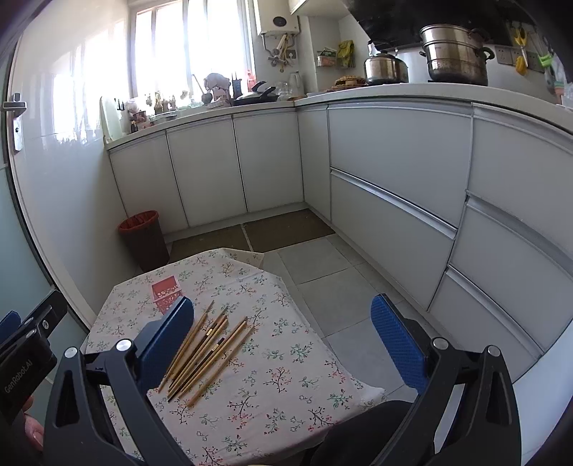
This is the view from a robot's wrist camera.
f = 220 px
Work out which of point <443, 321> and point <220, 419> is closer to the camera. Point <220, 419>, by the look of it.
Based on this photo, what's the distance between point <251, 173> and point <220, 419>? approx 1.292 m
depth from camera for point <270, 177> It's 1.402 m away.
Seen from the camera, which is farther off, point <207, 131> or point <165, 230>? Point <165, 230> is more distant.
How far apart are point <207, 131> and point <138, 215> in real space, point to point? That's roughly 0.664 m.
